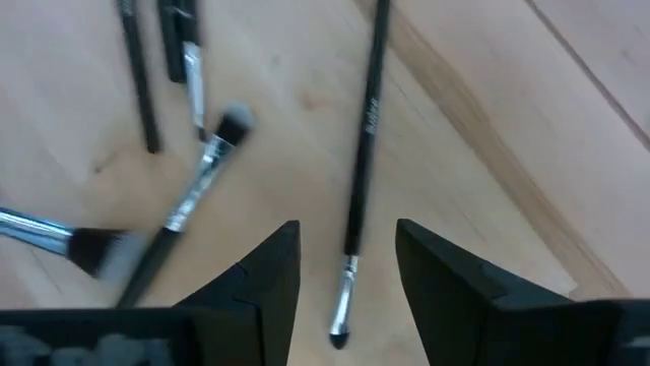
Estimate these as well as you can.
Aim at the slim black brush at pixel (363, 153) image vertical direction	Up.
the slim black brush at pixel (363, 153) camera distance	12.2 cm.
